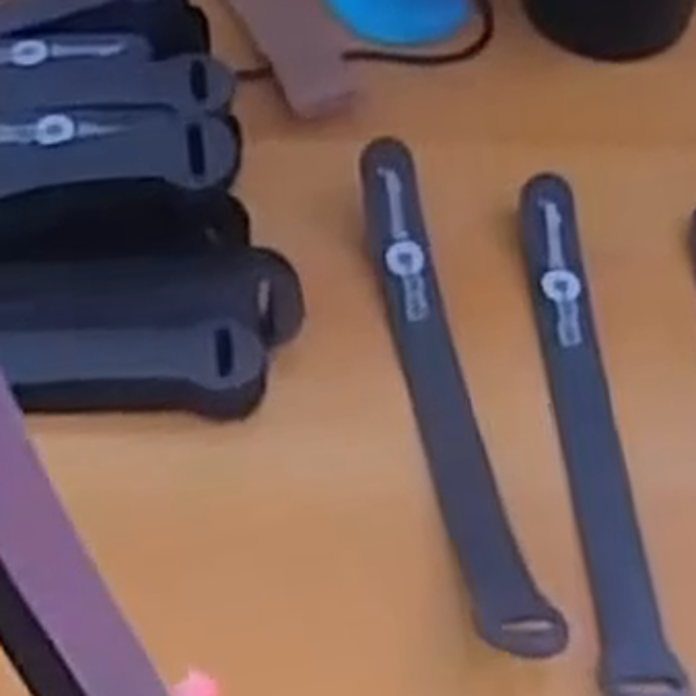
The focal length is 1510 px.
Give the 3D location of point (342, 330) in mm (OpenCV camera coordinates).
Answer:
(-2, -6, 525)

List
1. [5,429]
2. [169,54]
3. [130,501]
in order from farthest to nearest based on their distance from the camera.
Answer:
[169,54], [130,501], [5,429]

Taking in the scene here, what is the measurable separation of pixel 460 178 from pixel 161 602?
194 mm

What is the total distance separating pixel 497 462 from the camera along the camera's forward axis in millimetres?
496

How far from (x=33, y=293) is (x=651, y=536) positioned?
0.215m

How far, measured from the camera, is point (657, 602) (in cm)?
46.8

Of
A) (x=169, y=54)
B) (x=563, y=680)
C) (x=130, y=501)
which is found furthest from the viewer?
(x=169, y=54)

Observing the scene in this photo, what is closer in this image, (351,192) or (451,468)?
(451,468)

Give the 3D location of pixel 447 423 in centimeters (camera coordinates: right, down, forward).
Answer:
(3.3, 2.5, 50.3)

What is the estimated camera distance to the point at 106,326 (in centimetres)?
49.5

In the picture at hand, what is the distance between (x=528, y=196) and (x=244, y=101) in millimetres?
116

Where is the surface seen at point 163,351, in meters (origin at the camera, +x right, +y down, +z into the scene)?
(-0.060, 0.001, 0.492)

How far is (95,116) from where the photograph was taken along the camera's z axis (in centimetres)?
52.3

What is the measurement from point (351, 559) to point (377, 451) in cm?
3.7

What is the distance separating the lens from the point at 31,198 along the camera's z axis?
0.500 meters

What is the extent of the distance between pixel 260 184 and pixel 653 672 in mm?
220

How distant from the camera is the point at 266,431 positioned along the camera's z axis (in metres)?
0.511

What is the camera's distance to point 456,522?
18.87 inches

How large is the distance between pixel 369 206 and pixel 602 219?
0.088 meters

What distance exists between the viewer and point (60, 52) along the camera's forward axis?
551 millimetres

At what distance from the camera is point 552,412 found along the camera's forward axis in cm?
51.0

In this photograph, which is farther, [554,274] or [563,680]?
[554,274]

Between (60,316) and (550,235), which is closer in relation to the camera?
(60,316)
